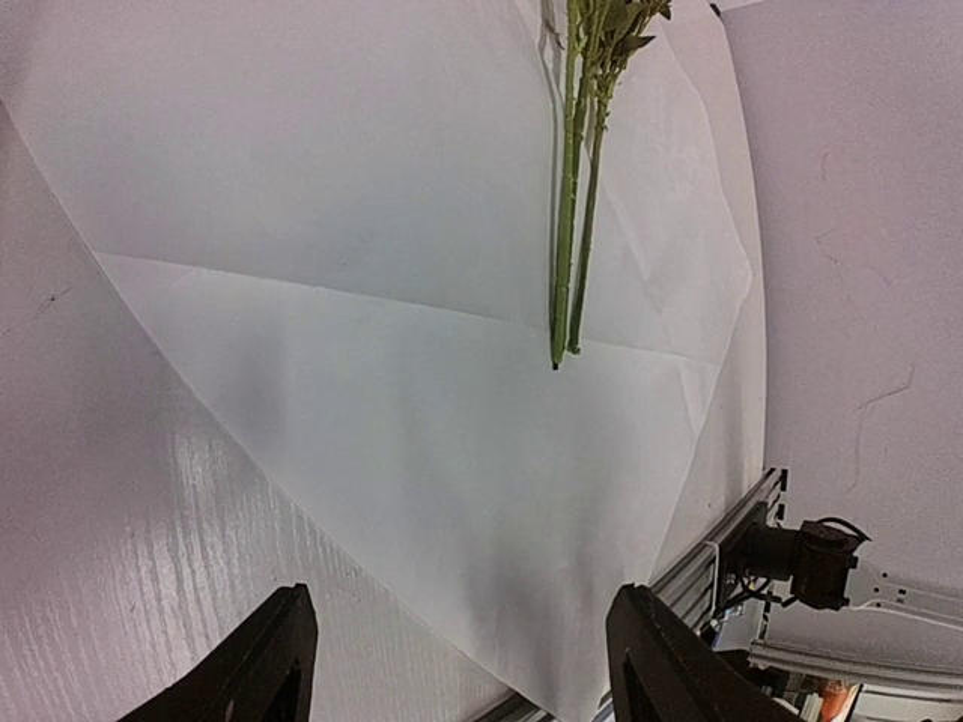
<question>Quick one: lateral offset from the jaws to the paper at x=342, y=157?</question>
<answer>Around 47 millimetres left.</answer>
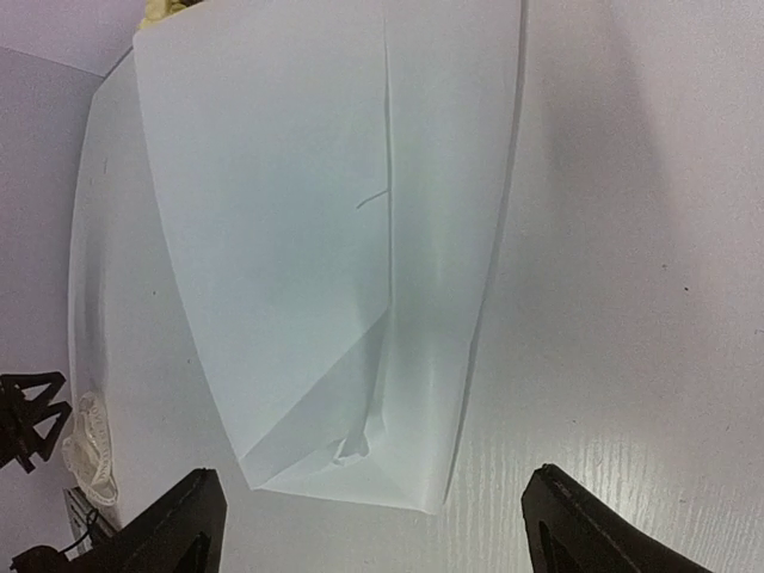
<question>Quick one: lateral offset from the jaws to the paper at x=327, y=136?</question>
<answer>Around 23 millimetres left.</answer>
